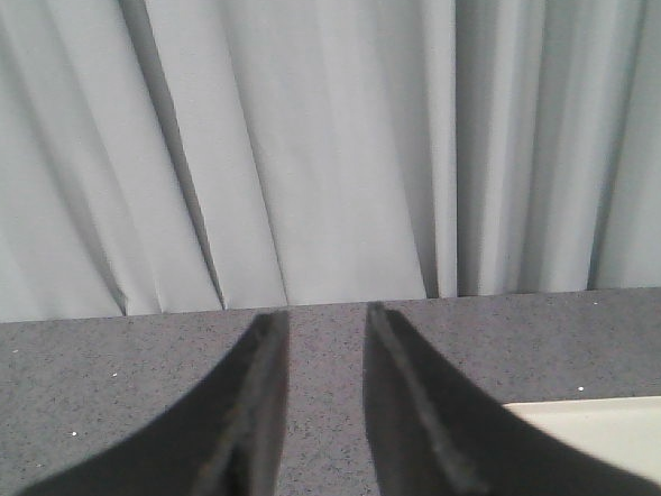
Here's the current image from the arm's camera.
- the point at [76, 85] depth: 615mm.
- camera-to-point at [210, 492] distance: 62mm.
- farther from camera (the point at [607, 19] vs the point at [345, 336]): The point at [345, 336].
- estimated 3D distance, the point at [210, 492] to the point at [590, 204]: 719mm.
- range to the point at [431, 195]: 696mm.
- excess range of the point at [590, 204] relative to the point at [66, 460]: 124mm.
